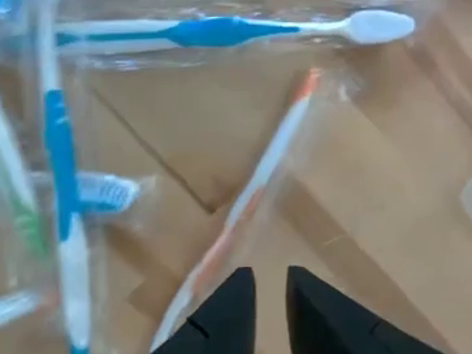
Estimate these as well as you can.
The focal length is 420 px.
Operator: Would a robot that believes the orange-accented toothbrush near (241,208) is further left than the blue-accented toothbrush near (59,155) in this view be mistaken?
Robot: Yes
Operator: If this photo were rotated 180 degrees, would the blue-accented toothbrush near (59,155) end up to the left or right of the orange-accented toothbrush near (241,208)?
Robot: Right
